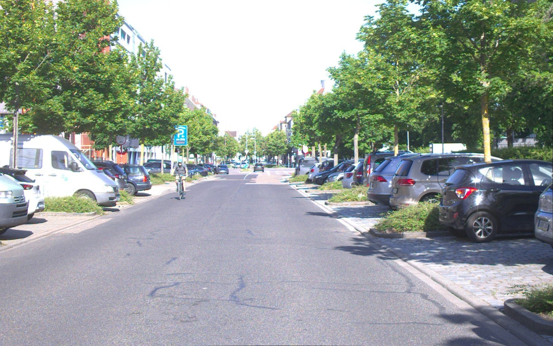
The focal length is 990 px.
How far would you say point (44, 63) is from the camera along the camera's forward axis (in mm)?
29988

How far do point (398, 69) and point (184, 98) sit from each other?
1144 inches

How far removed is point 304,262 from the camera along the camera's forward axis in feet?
48.7

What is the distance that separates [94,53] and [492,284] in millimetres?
25891

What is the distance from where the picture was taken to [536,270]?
13.4 m

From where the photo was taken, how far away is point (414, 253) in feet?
53.9

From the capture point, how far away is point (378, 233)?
2120cm

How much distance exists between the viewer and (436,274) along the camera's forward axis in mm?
13463

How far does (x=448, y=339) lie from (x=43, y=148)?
24.4m

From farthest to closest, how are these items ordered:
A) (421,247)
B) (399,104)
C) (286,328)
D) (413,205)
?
(399,104) > (413,205) > (421,247) > (286,328)

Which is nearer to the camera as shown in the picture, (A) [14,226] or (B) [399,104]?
(A) [14,226]

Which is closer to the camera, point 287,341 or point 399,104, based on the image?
point 287,341

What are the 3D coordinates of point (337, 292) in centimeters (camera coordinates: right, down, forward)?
(74, 145, 1172)

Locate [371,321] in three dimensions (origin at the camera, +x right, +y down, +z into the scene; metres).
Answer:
(0.93, 1.45, 9.47)

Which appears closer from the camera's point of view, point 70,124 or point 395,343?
point 395,343

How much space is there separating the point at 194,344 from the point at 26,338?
1.56 meters

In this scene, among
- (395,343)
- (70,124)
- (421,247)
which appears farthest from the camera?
(70,124)

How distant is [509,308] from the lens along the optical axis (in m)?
10.3

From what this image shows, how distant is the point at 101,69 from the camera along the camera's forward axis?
3668cm

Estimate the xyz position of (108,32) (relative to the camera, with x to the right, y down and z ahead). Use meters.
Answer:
(-6.17, -5.07, 36.65)

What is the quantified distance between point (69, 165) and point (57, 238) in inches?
445

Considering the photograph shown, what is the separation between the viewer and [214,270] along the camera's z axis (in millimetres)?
13871

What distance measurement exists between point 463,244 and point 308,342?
10.00 m
